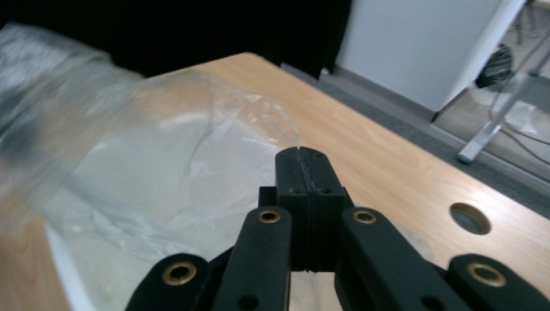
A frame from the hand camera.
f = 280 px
range to the point at (116, 283):
24.4 cm
the point at (467, 117) distance from lens:
172.9 cm
distance the point at (296, 109) to the point at (52, 230):
38.2 cm
dist the point at (463, 82) to the point at (467, 117):
21.5 cm
the point at (423, 211)–the point at (375, 118) distance:
138.8 cm
camera-to-point at (296, 109) distance:
50.8 cm
depth separation the point at (423, 211) to the point at (463, 82):
133.6 cm
distance from camera to the point at (52, 230):
28.8 cm
